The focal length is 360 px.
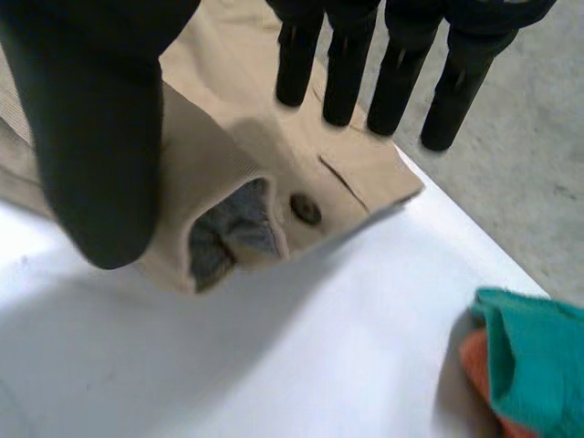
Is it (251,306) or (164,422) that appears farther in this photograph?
(251,306)

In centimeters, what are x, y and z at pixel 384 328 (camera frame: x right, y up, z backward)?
(5.8, -6.8, -21.7)

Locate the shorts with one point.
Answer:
[229,156]

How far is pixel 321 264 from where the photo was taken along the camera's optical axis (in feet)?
0.730

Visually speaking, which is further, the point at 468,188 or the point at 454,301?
the point at 468,188

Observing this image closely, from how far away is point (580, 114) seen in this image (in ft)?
1.443

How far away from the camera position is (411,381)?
0.650 feet

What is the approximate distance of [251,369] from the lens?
0.148m

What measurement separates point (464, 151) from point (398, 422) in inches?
17.37

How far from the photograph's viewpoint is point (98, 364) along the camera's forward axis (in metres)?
0.118

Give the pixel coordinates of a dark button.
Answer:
(305, 208)

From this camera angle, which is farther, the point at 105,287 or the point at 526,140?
the point at 526,140

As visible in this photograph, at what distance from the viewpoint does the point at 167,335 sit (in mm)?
137

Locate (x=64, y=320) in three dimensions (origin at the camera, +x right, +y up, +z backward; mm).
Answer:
(-76, -35, -121)

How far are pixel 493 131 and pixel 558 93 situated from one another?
0.269 feet

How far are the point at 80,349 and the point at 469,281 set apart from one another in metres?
0.333

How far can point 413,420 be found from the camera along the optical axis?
18.1 centimetres

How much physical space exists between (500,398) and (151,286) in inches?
6.21

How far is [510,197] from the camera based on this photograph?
0.501 metres
